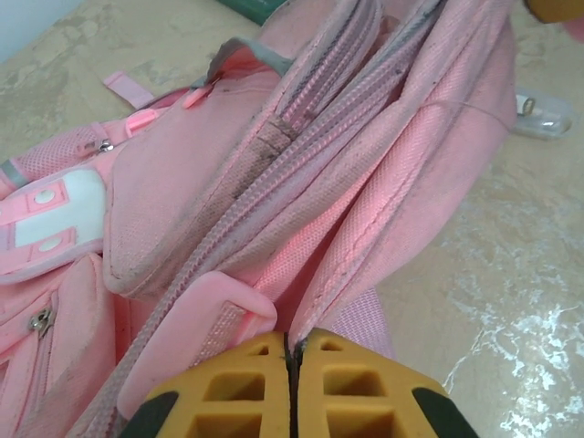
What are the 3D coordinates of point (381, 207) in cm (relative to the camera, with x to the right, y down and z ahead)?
(2.3, -0.3, 8.9)

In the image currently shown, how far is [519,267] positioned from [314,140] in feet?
0.809

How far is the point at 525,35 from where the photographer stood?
0.398 metres

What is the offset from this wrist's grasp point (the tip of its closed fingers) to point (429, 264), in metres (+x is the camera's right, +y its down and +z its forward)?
(0.106, 0.000, 0.181)

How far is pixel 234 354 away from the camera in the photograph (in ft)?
0.254

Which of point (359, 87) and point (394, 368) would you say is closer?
point (394, 368)

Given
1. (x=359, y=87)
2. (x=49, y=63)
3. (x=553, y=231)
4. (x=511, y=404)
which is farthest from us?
(x=49, y=63)

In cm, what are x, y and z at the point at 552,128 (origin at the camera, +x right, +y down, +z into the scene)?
(23.9, -8.2, 32.1)

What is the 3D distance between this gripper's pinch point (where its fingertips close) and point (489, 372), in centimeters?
20.2

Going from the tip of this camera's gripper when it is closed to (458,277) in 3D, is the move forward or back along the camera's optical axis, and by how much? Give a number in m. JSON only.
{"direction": "forward", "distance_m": 0.173}

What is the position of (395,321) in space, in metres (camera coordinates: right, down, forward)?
(0.076, 0.073, 0.254)

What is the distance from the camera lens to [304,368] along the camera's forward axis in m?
0.070

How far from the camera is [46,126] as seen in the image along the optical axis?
39.3cm

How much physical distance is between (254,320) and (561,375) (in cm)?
24.6

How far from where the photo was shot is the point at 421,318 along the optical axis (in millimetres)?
254

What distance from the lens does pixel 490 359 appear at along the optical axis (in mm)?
236

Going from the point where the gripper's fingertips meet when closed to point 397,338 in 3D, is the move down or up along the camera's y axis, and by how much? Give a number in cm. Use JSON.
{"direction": "down", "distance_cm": 4.8}

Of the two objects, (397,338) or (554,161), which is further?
(554,161)

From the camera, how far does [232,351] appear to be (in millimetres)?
78

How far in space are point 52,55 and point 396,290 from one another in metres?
0.512

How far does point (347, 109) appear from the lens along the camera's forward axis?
0.094 meters

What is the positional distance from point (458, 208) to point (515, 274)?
0.214 feet

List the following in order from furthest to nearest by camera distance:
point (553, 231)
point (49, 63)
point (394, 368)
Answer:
point (49, 63), point (553, 231), point (394, 368)

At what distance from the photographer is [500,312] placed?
0.823 ft

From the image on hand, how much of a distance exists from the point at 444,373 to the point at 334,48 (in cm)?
21.9

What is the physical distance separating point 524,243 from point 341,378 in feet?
0.875

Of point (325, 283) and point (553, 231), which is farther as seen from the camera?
point (553, 231)
